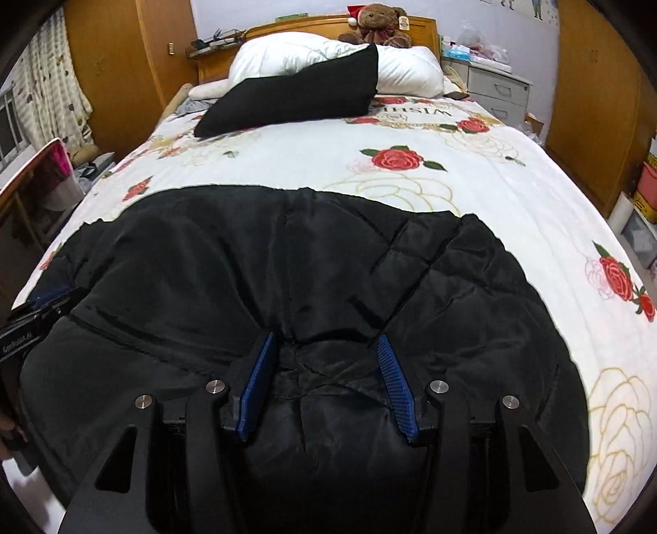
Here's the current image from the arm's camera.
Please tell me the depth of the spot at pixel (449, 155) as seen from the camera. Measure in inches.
Approximately 14.8 inches.
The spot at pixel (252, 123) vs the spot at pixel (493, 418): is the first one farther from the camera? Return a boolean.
true
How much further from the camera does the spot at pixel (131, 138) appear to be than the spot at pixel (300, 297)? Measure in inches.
33.5 inches behind.
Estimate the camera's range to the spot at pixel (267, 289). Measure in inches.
Looks like 5.3 inches.
